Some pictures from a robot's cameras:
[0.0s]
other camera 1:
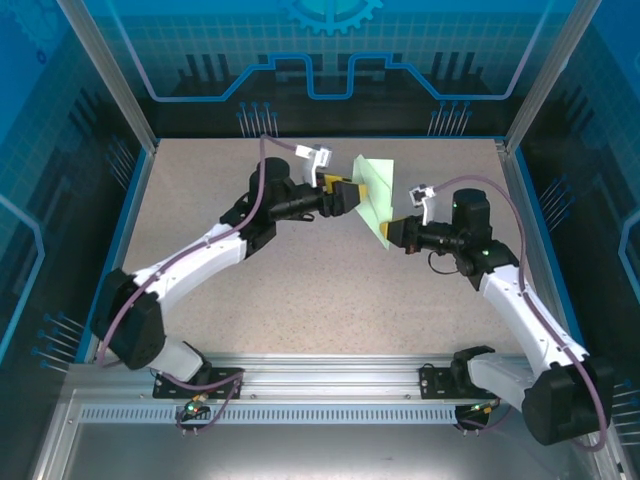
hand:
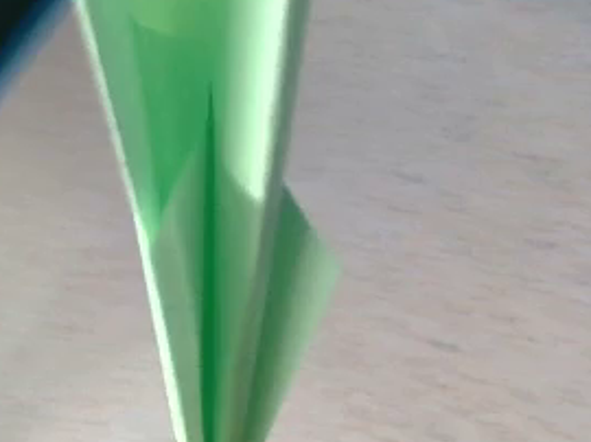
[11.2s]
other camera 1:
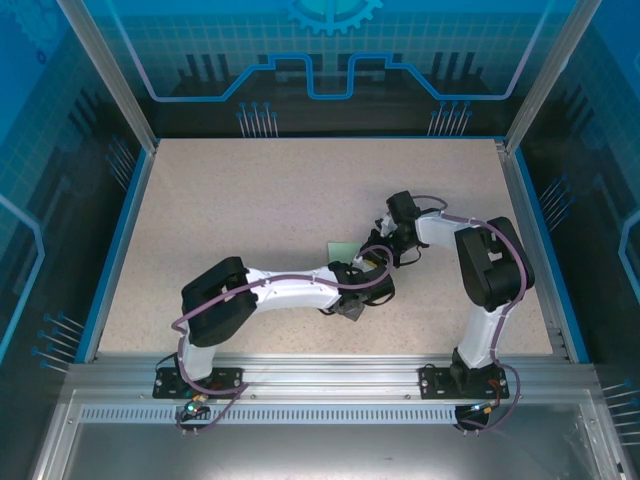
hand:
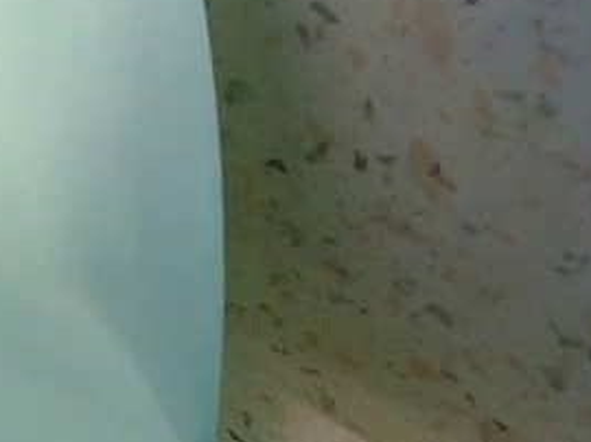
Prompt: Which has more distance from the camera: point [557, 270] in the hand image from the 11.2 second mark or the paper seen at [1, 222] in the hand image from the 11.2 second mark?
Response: paper seen at [1, 222] in the hand image from the 11.2 second mark

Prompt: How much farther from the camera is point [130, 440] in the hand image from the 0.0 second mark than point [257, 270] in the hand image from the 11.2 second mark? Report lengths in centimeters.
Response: 34.8

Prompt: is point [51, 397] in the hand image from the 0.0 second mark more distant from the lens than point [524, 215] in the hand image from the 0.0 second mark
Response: Yes.

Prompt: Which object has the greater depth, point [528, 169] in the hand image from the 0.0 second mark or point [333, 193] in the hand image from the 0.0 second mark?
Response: point [333, 193] in the hand image from the 0.0 second mark

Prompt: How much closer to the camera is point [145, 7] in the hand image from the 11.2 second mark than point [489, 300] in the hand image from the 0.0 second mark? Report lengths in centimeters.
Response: 29.1

